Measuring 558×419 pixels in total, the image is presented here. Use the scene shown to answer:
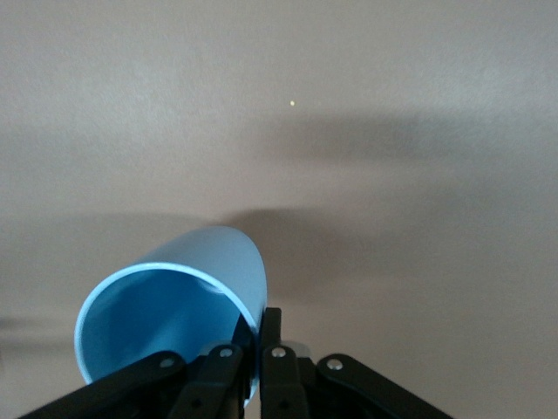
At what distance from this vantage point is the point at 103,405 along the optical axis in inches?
3.57

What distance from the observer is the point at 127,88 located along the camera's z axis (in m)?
0.220

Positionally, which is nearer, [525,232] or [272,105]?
[272,105]

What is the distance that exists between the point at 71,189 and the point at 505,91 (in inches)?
12.05

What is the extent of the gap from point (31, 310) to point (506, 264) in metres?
0.369

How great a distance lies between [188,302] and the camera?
0.700 ft

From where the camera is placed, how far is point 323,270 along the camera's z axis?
0.256 meters

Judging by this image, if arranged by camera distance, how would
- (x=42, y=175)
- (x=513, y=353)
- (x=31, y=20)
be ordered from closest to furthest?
(x=31, y=20)
(x=42, y=175)
(x=513, y=353)

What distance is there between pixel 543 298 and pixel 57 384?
0.402 metres

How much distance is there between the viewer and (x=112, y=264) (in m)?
0.251

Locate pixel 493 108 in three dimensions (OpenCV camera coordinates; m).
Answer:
(0.144, -0.071, 0.229)

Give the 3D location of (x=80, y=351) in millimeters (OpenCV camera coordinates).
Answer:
(-81, 56, 135)

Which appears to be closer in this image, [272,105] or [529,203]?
[272,105]

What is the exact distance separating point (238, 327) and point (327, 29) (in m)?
0.186

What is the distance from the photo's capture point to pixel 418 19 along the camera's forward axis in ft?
0.701

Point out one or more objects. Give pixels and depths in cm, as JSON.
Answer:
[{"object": "cup", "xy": [170, 319], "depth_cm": 19.5}]

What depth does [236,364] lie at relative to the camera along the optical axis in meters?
0.112

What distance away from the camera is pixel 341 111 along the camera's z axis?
22.7cm
